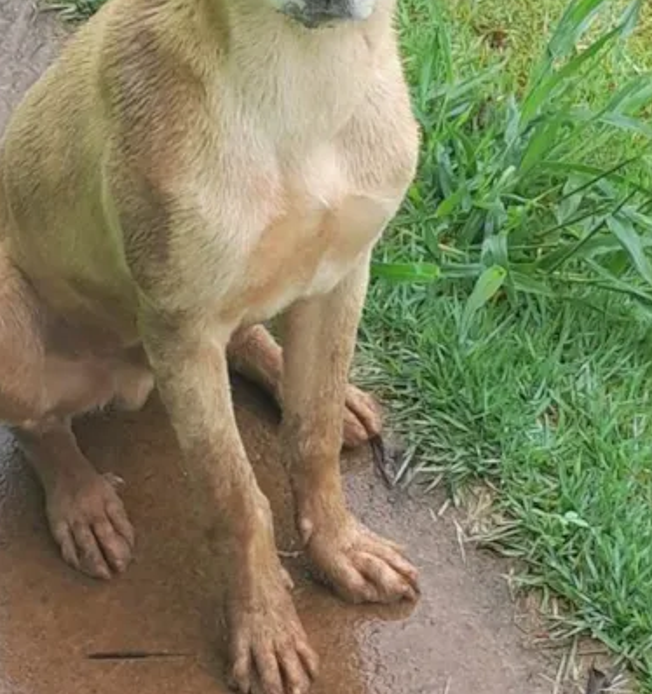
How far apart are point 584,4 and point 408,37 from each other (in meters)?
0.60

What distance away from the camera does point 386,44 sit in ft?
8.84

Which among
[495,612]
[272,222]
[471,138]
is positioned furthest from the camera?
[471,138]

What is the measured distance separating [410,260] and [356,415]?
1.51 feet

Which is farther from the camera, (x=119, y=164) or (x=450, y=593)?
(x=450, y=593)

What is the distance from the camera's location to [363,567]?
3.18 meters

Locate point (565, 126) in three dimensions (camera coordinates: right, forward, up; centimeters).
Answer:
(57, 380, 53)

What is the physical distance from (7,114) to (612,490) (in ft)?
5.92

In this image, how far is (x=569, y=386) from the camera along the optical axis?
11.7ft

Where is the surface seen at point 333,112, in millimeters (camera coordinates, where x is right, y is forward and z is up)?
(13, 2619, 390)

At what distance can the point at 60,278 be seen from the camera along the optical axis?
301cm

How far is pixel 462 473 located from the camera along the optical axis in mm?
3441

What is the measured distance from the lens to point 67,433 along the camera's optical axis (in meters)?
3.24

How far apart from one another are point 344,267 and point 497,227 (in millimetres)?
946

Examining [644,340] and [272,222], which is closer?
[272,222]

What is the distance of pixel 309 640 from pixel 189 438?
0.54m

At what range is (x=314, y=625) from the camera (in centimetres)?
317

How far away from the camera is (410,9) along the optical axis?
14.0 ft

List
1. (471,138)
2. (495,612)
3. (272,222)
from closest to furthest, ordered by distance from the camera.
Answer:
(272,222), (495,612), (471,138)

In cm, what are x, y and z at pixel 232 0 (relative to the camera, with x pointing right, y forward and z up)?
(-15, 251, 55)

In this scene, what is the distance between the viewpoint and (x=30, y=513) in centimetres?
329

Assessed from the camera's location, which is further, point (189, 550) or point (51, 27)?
point (51, 27)

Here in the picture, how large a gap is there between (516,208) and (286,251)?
118cm
